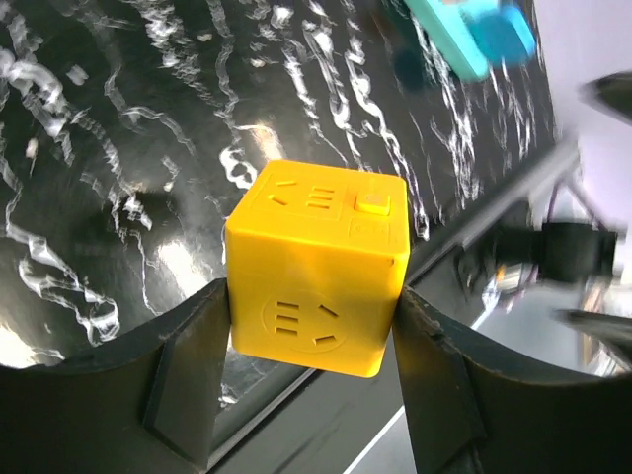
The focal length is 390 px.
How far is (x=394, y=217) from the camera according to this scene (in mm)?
130

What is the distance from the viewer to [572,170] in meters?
0.697

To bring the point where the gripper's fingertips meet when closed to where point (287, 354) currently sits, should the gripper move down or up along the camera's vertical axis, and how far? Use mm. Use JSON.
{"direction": "down", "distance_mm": 22}

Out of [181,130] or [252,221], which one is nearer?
[252,221]

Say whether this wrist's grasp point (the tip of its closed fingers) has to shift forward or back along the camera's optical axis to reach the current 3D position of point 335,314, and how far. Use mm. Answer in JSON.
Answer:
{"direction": "back", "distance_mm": 20}

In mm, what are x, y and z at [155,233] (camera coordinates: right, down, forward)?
(-127, -6, 301)

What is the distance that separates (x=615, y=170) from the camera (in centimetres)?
67.5

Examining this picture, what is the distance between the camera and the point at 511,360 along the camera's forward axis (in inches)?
2.96

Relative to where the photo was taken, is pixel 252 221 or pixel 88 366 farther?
pixel 252 221

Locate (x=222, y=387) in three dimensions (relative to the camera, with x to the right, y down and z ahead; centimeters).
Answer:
(-8.5, 13.1, 34.2)

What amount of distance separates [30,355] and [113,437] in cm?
26.1

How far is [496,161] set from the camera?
1.842 ft

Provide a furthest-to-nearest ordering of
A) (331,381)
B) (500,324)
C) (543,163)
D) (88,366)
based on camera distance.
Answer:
(543,163) > (500,324) > (331,381) > (88,366)

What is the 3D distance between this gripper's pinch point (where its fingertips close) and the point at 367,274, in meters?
0.036

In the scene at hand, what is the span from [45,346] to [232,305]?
8.38 inches

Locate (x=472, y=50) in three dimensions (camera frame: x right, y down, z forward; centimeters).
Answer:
(18.6, -22.8, 45.8)

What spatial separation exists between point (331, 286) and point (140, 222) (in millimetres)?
223

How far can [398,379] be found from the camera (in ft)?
1.537

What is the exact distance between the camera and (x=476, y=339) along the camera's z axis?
0.296 feet

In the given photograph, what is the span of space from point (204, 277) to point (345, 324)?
22.2 cm

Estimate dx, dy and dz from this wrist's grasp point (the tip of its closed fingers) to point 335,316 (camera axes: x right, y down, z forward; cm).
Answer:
(0.8, 0.6, -2.0)

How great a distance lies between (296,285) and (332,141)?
0.957ft

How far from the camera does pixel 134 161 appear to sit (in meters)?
0.289

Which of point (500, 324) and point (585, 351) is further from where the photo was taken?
point (585, 351)

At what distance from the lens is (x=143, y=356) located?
7.3 centimetres

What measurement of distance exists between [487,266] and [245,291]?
0.502m

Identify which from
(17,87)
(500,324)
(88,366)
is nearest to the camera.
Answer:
(88,366)
